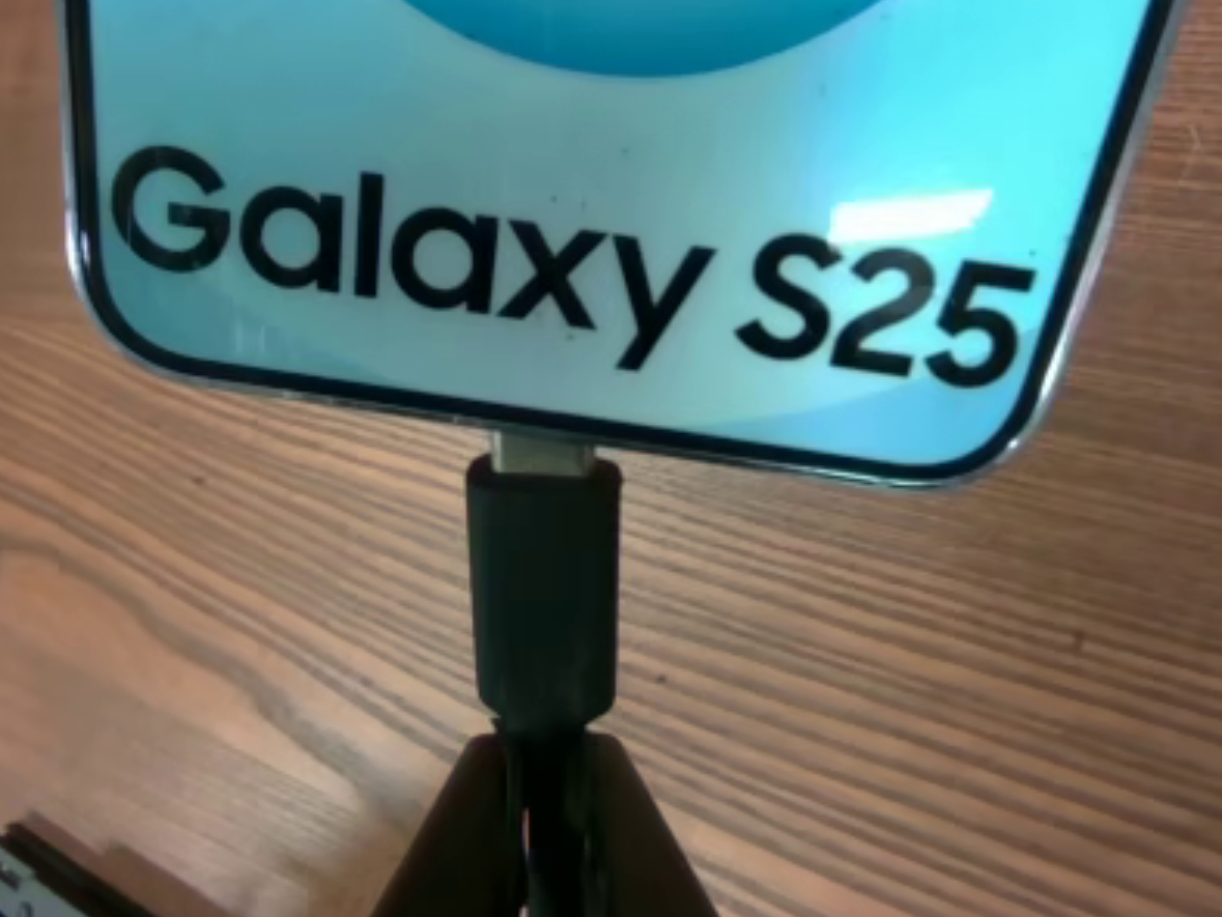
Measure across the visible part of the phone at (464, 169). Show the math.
Real span ≈ 7.0 cm
Endpoints: (69, 169), (1127, 169)
Span in the image = 1127 − 69 = 1058 px
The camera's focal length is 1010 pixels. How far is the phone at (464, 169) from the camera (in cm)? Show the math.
Depth = focal length × real span ÷ span in the image = 1010 × 7.0 ÷ 1058 = 6.7 cm
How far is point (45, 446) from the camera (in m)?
0.51
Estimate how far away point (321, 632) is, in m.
0.40
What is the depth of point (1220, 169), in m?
0.27
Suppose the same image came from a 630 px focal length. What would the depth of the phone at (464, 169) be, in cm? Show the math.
Depth = focal length × real span ÷ span in the image = 630 × 7.0 ÷ 1058 = 4.2 cm
